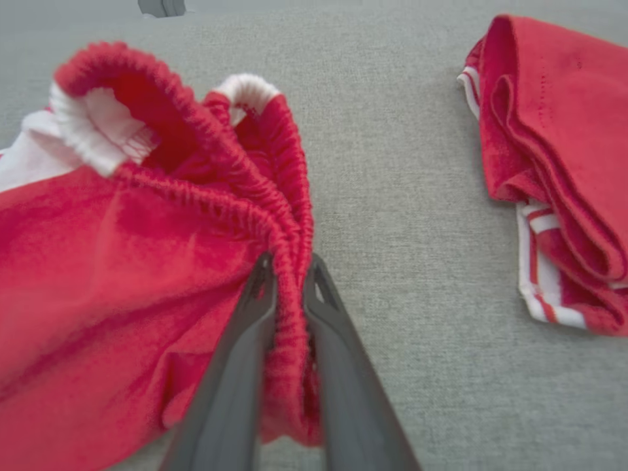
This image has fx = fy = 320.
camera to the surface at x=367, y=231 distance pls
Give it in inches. Approx. 6.1 inches
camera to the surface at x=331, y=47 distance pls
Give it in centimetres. Approx. 23.1 centimetres
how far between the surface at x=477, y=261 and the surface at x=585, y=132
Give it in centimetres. Approx. 7.8 centimetres
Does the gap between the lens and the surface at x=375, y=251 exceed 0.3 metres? No
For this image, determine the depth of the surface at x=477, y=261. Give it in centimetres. Approx. 15.1 centimetres
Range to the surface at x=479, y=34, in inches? Approx. 9.6 inches
